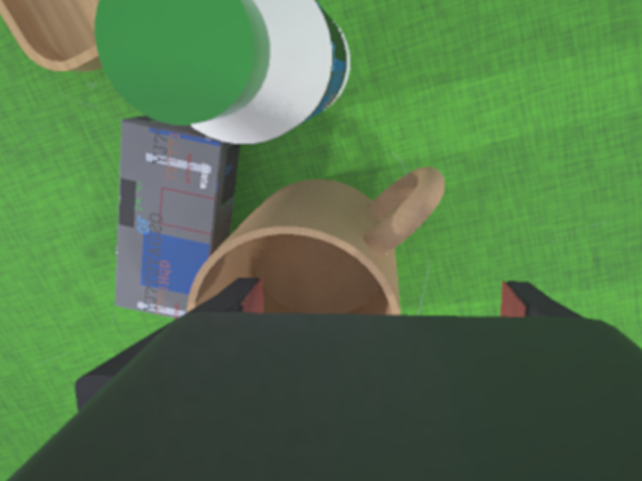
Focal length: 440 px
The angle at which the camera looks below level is 68 degrees.
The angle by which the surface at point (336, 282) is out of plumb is 90 degrees.
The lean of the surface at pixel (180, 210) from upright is 90 degrees.
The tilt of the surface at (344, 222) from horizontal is 90 degrees.
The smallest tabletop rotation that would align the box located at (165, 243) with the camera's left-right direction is 80 degrees.
